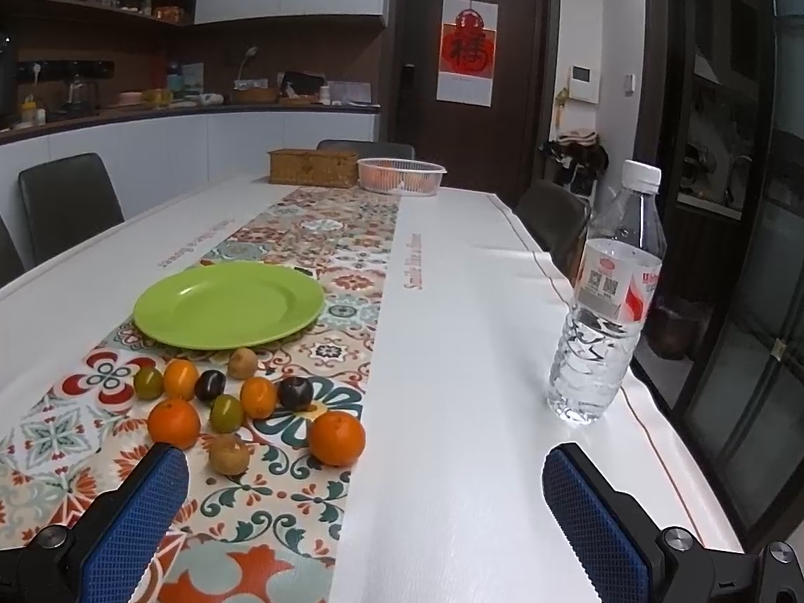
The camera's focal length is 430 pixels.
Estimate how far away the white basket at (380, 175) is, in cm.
121.7
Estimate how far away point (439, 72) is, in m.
2.254
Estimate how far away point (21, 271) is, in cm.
82.0
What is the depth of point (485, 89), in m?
2.264
